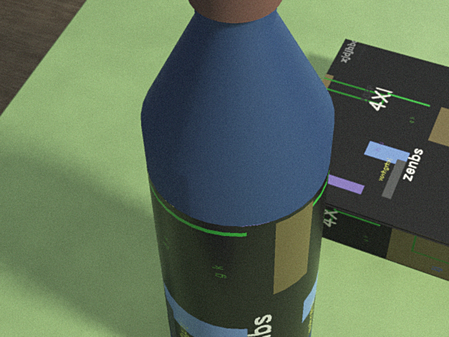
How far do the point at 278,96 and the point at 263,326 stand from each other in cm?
11.9

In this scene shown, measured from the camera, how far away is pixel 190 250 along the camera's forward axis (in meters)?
0.32

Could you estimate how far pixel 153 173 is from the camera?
0.30m

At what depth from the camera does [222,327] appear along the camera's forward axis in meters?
0.35

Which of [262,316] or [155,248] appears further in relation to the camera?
[155,248]

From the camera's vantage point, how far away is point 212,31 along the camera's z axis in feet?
0.86

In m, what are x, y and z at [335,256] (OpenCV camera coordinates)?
(0.058, 0.046, 0.445)

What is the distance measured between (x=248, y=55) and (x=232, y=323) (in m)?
0.13

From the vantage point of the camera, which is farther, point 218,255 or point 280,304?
point 280,304

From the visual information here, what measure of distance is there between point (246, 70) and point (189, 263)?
9.2 centimetres

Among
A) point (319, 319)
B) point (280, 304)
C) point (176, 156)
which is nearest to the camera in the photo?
point (176, 156)

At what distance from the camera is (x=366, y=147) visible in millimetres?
455

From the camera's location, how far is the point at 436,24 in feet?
1.84

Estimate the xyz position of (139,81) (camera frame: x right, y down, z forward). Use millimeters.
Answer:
(-53, -55, 534)

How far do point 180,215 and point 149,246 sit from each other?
0.15 metres

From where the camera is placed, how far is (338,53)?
504 mm

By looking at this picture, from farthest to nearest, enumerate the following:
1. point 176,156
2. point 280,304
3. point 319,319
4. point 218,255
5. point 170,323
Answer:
point 319,319 → point 170,323 → point 280,304 → point 218,255 → point 176,156

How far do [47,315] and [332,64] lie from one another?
0.22 metres

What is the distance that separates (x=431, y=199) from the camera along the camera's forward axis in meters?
0.43

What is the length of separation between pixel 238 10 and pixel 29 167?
27.1cm

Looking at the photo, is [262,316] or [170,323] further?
[170,323]

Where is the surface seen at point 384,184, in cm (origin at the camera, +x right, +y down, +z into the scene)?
(8.3, 0.8, 43.9)

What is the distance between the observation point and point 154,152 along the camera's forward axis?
0.954 ft
